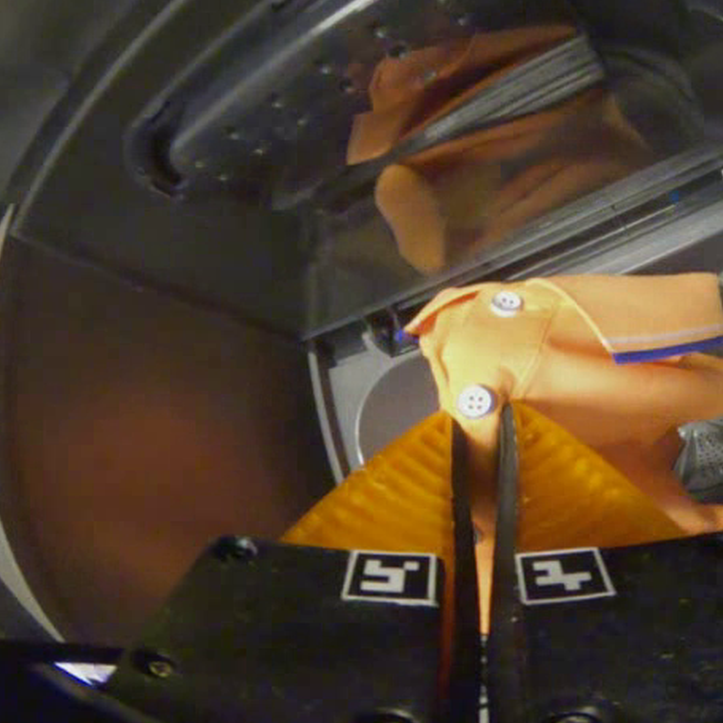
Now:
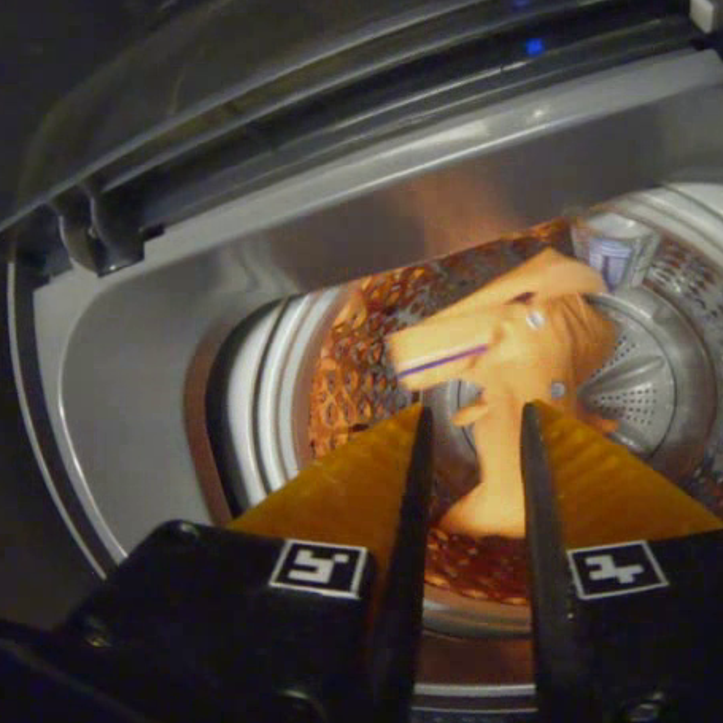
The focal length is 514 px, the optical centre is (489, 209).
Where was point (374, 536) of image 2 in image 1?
on the gripper
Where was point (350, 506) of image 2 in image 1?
on the gripper
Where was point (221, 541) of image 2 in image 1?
on the gripper
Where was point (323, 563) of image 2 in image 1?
on the gripper
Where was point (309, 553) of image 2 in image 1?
on the gripper
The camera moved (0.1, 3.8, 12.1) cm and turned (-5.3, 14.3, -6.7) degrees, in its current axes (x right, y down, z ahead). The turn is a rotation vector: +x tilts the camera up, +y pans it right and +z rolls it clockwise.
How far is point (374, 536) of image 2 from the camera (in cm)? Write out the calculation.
In image 1: it moves with the camera, so can't triangulate
Estimated depth: about 7.4 cm
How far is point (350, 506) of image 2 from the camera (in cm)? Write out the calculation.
In image 1: it moves with the camera, so can't triangulate
Estimated depth: about 8.5 cm
